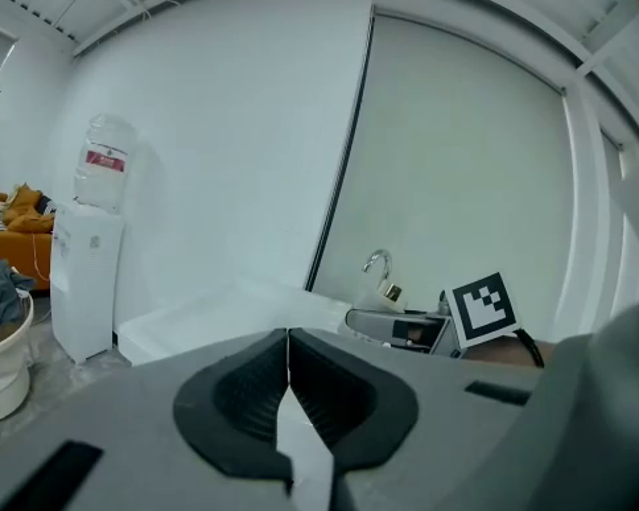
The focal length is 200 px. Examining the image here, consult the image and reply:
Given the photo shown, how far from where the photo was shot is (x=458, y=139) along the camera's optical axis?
838mm

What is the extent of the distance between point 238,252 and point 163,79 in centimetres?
124.0

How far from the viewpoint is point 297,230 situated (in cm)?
72.3

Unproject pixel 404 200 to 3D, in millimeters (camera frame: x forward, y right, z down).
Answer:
(866, 389, -241)

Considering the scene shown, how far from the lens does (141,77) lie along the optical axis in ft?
2.333

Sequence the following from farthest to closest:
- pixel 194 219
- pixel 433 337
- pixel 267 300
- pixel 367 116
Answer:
pixel 367 116
pixel 194 219
pixel 267 300
pixel 433 337

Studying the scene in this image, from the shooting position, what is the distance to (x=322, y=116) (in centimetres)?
68.9

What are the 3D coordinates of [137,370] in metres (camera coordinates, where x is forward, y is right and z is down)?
(0.055, -0.070, 0.050)

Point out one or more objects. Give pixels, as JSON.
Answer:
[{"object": "white water dispenser", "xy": [86, 279]}]

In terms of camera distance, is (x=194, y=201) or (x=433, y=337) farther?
(x=194, y=201)

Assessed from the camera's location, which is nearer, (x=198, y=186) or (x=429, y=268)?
(x=198, y=186)

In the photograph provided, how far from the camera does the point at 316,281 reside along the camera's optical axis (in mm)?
890

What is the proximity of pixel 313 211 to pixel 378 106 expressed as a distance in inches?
26.57

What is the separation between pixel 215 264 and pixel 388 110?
3.597 feet

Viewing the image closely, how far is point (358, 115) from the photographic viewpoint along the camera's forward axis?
2.767ft

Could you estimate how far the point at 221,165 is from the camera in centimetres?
72.4

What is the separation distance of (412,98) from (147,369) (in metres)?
1.278

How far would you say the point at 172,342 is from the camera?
0.276m
